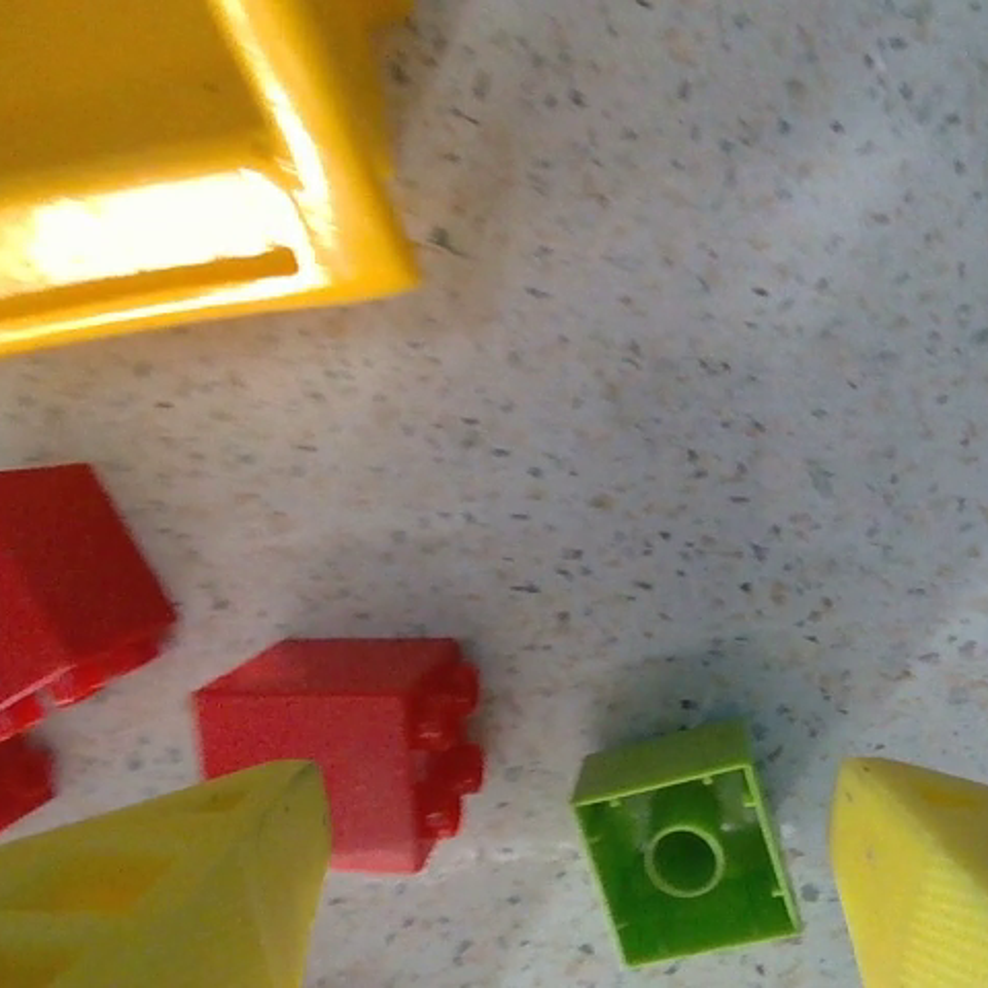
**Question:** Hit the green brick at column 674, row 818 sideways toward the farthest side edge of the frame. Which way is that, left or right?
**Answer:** left

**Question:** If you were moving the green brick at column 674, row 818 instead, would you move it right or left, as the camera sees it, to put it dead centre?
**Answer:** left

